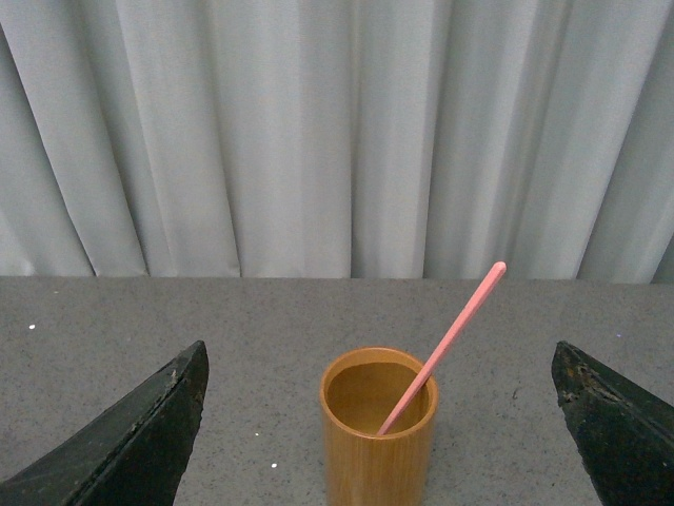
**how far past point (275, 313) is point (453, 269), depth-wise
No need to be exact.**
11 cm

**In this image, is point (54, 390) over 100 cm away from the camera? (yes/no)**
no

**Which is closer to the camera if you compare point (253, 442) and point (611, 86)?**
point (253, 442)

**Need depth of point (99, 148) from the camera. No need to be exact.**
53 cm

**Is it more than 110 cm from the camera to point (371, 55)? (yes/no)**
no

**Give an estimate of the distance between point (99, 148) and point (453, 269). No need to be exact.**
54 cm

